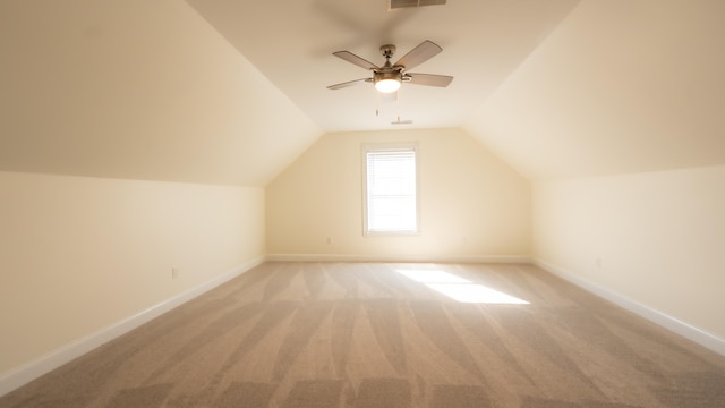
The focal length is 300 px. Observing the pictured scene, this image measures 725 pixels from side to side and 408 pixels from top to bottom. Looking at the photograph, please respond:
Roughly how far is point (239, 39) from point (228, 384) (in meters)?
2.56

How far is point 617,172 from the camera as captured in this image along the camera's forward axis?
336 centimetres

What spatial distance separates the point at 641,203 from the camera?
10.1 feet

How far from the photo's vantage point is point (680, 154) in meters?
2.46

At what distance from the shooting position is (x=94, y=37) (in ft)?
5.45

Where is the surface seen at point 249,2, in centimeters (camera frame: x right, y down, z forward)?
(-75, -133, 198)

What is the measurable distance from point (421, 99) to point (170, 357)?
3800 millimetres

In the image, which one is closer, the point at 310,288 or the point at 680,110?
the point at 680,110

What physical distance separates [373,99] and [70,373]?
149 inches

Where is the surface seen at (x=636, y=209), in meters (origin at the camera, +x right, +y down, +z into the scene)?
(2.87, 0.05, 3.14)

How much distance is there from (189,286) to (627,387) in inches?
169

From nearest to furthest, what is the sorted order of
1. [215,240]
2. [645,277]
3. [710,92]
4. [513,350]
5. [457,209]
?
[710,92]
[513,350]
[645,277]
[215,240]
[457,209]

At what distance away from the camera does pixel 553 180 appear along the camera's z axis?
4738mm

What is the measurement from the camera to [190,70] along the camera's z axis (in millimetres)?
2355

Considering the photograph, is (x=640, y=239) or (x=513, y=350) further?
(x=640, y=239)

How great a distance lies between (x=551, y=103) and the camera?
3.05m

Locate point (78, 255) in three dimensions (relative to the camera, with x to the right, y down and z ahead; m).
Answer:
(-2.33, 0.42, 2.46)

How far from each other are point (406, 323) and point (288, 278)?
231cm

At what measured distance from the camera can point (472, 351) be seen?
2.41 meters

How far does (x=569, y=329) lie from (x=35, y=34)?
13.9 ft

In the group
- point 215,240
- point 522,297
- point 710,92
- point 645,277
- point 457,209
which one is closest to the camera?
point 710,92

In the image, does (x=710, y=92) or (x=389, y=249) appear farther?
(x=389, y=249)

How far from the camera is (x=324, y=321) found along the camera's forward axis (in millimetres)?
3033
